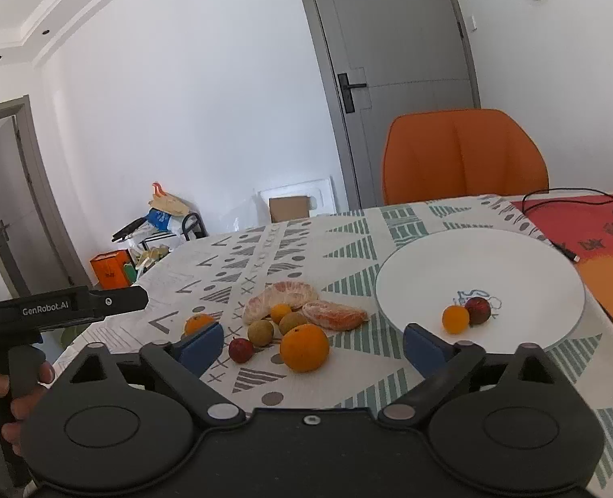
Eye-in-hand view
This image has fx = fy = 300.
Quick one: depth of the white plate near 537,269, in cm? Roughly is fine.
24 cm from the camera.
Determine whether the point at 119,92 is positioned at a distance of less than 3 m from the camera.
yes
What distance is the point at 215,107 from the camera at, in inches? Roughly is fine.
It's about 65 in away.
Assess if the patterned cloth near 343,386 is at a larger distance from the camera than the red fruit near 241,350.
no
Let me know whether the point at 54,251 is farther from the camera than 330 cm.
no
